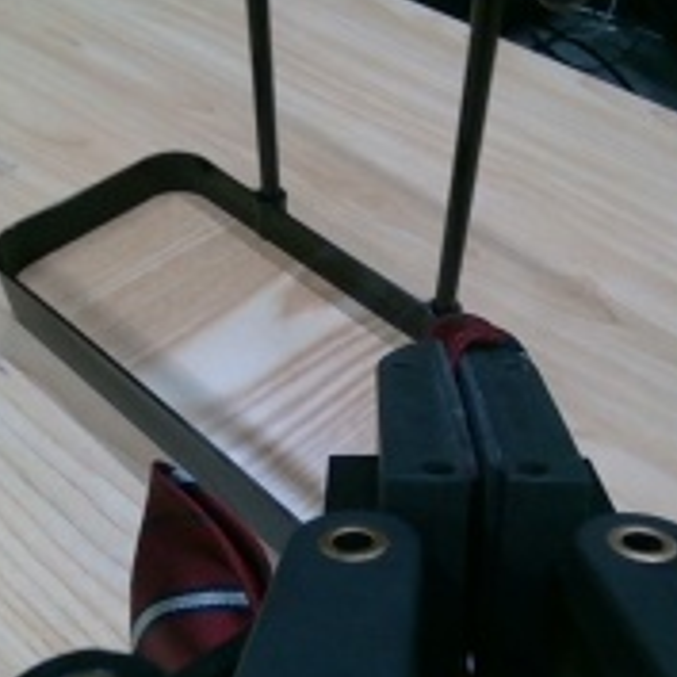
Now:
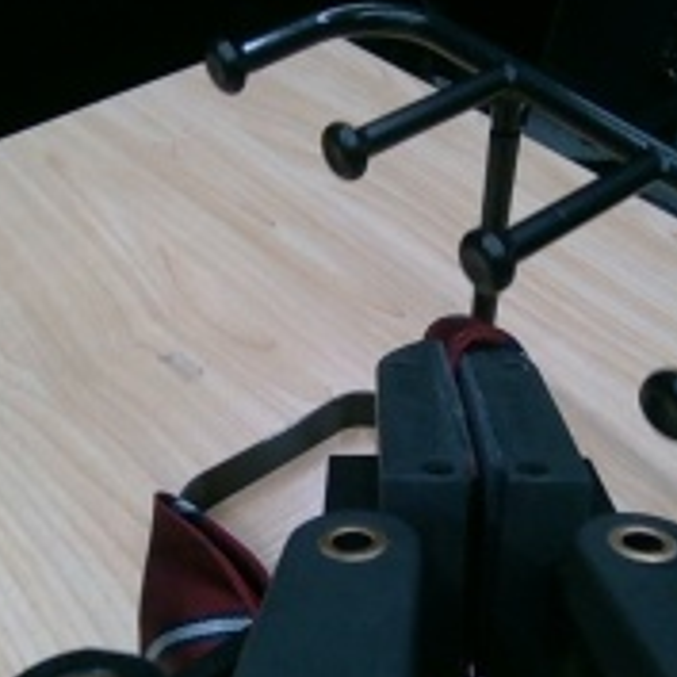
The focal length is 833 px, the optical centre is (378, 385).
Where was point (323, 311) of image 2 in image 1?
[134, 112]
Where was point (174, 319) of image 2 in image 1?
out of view
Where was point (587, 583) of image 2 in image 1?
on the gripper
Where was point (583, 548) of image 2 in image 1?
on the gripper
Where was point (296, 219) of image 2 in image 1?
[102, 40]
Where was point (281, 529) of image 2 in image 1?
[101, 276]
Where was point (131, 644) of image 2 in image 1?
out of view
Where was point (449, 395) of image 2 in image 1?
on the gripper
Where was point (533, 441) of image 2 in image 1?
on the gripper
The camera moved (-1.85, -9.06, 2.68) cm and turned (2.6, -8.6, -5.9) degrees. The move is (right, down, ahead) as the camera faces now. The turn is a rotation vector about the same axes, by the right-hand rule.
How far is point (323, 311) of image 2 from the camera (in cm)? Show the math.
Same point in image 1: (134, 112)
Lens distortion: small
Corrected for the turn = (134, 112) rotated by (-2.6, 8.6, 5.9) degrees = (293, 144)
Shift in y = 144 - 311 = -167 px
Pixels from centre = 144 - 385 = -241 px
Depth = (focal length × move down - pixels from centre × move ahead) / shift = (833 × (-9.06) - (-241) × 2.68) / (-167) = (-7546.98 - (-645.88)) / (-167) = -6901.1 / (-167) = 41.3 cm
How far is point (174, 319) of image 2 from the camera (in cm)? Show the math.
Same point in image 1: out of view, so can't triangulate
Depth ≈ 40.4 cm
